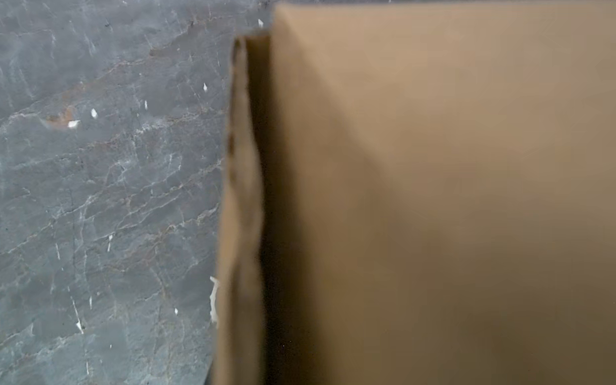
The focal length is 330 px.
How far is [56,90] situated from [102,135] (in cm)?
4.4

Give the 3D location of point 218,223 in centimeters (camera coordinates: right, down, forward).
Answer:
(-5.3, 1.6, 19.3)

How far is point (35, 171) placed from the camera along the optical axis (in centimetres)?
17.9

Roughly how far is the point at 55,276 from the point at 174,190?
0.08 m

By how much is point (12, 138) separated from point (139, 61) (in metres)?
0.09

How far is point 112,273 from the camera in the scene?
0.18 metres

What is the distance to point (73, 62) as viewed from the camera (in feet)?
0.63

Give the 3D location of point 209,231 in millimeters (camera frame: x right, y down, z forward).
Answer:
(-58, 21, 191)

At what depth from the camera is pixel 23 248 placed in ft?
0.56

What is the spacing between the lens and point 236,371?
0.252 feet

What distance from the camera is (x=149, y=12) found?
0.21 m

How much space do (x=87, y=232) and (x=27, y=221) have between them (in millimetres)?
37

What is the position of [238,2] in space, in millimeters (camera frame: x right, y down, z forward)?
(-48, -123, 216)

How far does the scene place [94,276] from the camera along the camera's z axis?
177 mm

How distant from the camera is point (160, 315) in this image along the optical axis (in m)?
0.18

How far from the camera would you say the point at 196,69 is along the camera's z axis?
204 millimetres

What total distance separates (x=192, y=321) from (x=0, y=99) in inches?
7.11
